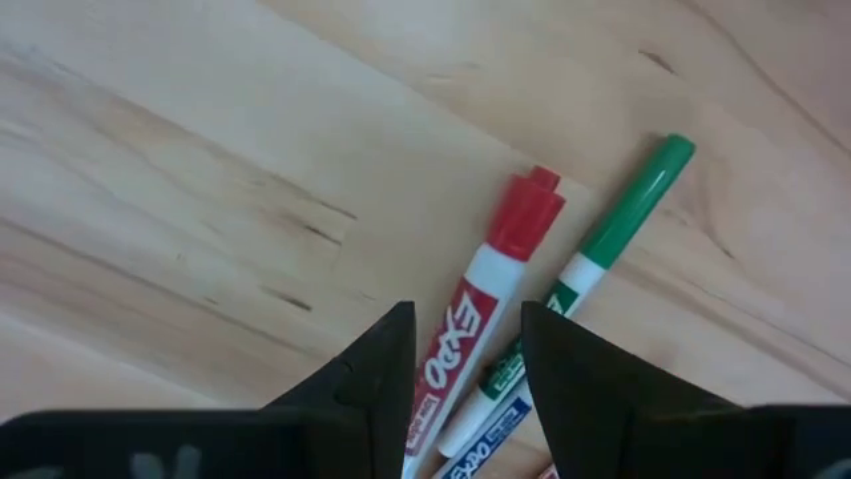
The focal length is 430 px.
remaining gripper advance to the green-capped marker @ column 613, row 229	1.5 in
remaining gripper advance to the red-capped marker @ column 486, row 305	1.1 in
hand lateral shift for the red-capped marker @ column 486, row 305	Right: 0.3 in
planar TCP move to the green-capped marker @ column 613, row 229	Right: 2.0 in and up: 0.4 in
